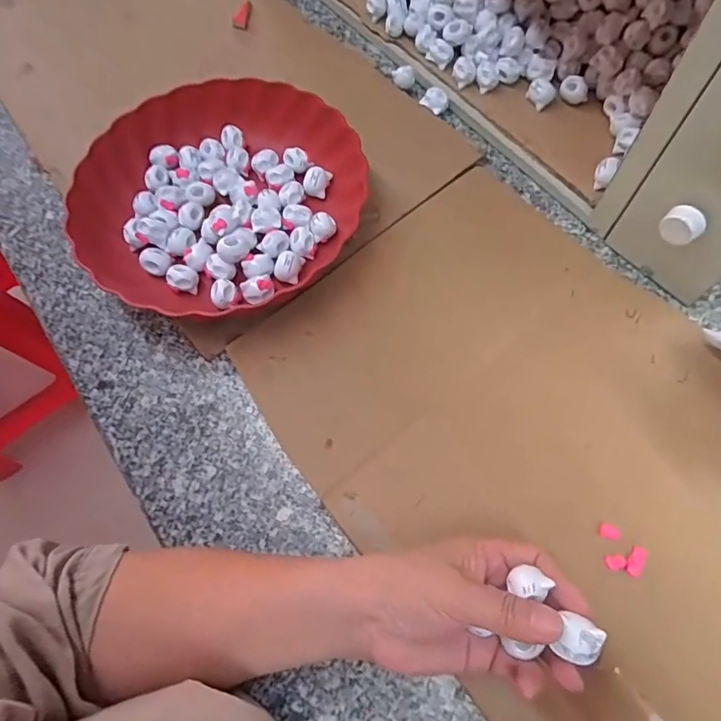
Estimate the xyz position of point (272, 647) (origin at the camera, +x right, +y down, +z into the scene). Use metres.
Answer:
(-0.051, 0.166, 0.275)

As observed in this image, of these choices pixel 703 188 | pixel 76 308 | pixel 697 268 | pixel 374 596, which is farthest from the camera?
pixel 76 308

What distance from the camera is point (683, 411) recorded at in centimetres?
34.4

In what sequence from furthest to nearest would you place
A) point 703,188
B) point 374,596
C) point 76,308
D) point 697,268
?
1. point 76,308
2. point 697,268
3. point 703,188
4. point 374,596

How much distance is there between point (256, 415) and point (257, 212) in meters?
0.178

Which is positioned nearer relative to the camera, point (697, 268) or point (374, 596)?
point (374, 596)

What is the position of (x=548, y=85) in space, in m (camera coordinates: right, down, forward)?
(0.178, -0.261, 0.454)

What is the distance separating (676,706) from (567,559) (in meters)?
0.095

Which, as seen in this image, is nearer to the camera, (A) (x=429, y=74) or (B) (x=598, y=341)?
(B) (x=598, y=341)

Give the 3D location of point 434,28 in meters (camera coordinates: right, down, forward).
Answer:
(0.075, -0.336, 0.483)

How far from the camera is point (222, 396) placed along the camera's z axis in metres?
0.379

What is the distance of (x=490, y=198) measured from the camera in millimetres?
441

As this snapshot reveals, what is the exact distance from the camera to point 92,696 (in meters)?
0.259

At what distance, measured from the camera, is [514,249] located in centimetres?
41.8

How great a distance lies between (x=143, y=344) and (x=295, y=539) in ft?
0.676

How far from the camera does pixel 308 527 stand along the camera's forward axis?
0.336 m

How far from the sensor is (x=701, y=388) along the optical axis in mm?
346

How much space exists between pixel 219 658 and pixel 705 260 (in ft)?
1.358

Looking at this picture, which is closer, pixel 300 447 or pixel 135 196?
pixel 300 447

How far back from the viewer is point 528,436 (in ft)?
1.176

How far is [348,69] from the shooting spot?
515mm

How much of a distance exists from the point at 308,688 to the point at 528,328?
0.301 meters

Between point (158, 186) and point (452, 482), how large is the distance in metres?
0.365
